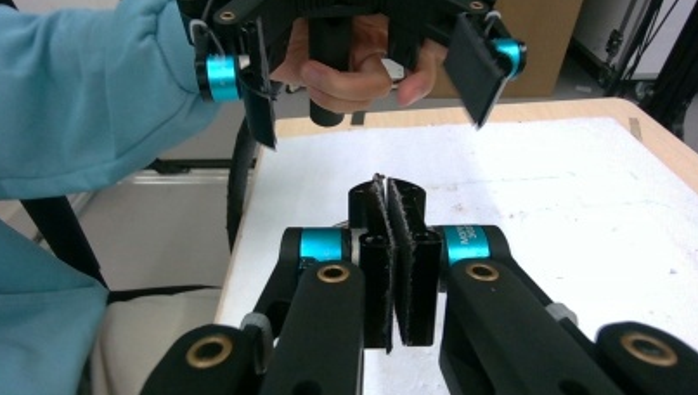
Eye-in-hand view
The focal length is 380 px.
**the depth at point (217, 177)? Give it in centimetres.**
177.1 cm

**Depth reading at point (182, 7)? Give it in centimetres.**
14.8 cm

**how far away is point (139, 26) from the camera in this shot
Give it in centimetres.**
27.4 cm

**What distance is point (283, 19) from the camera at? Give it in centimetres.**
17.0 cm

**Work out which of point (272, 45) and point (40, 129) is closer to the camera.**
Point (272, 45)

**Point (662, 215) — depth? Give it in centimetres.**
39.9 cm

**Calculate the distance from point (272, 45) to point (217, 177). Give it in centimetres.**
170.5 cm

